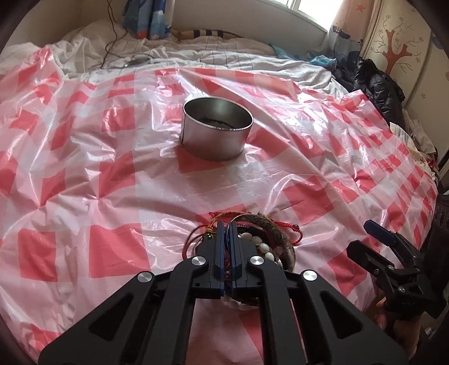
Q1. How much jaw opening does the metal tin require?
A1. roughly 8.8cm

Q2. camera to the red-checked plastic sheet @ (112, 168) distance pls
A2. roughly 18.8cm

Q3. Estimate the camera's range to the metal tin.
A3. roughly 19.5cm

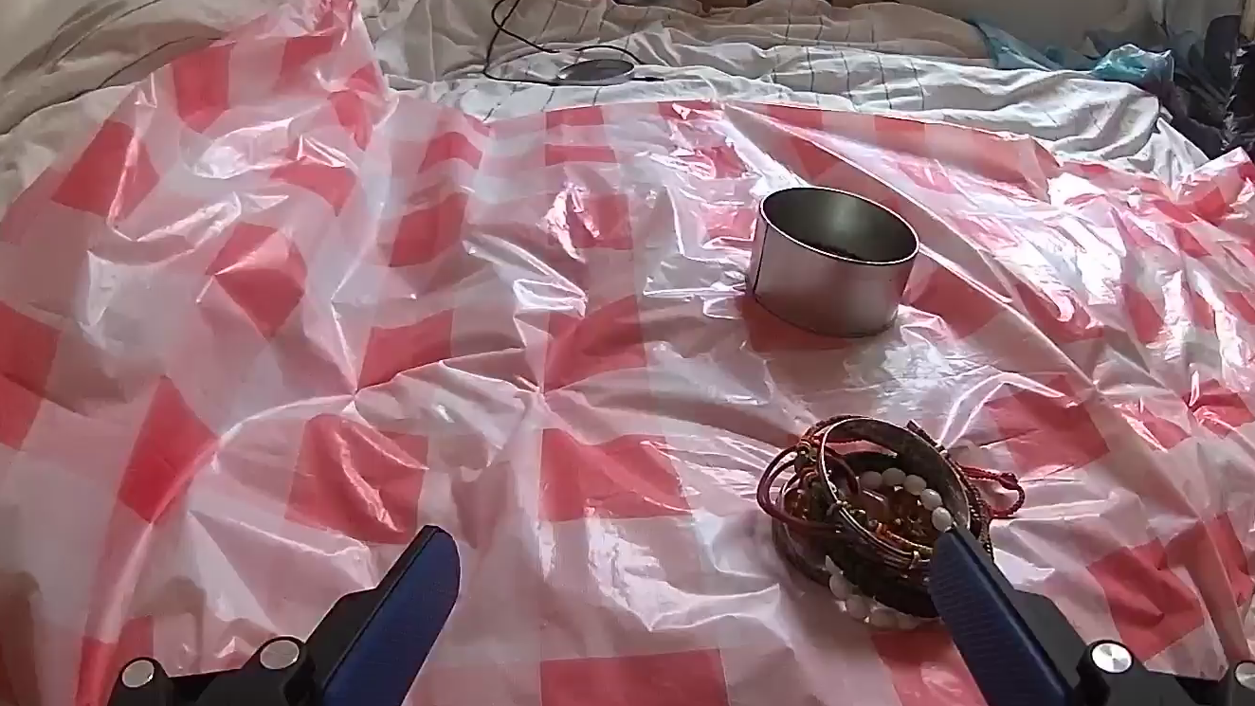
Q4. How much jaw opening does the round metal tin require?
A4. roughly 9.0cm

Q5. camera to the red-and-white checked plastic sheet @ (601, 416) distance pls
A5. roughly 26.6cm

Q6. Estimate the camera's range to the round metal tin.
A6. roughly 30.0cm

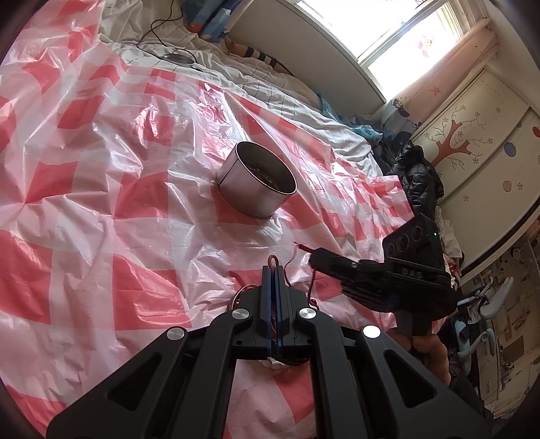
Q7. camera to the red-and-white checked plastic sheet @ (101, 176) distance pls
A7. roughly 14.6cm

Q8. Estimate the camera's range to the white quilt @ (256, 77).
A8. roughly 69.9cm

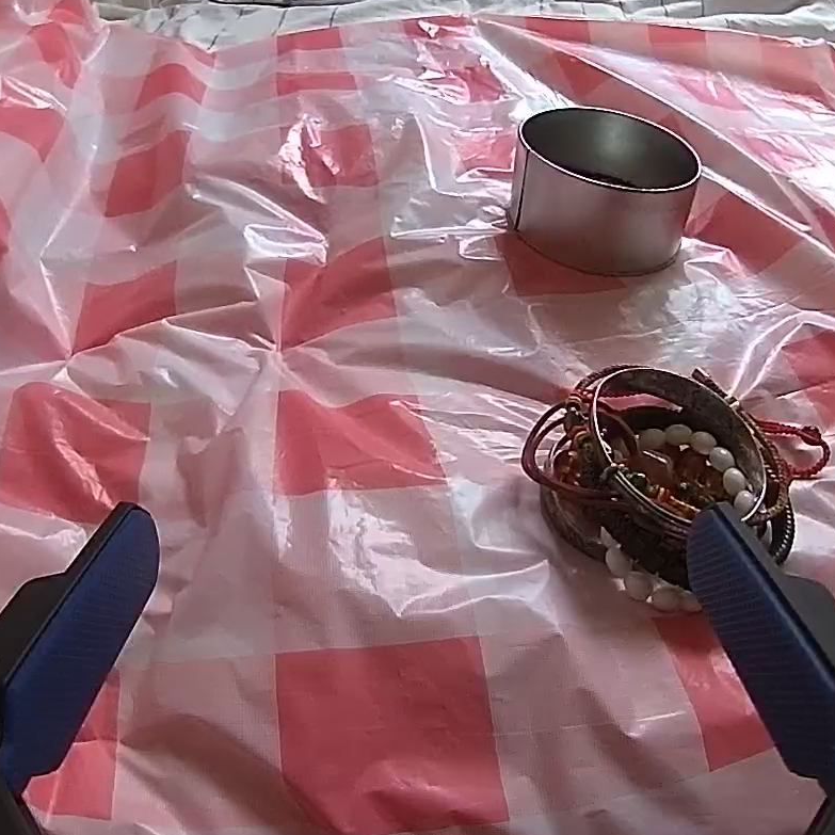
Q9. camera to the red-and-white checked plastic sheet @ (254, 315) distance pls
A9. roughly 29.4cm

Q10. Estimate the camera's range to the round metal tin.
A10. roughly 28.8cm

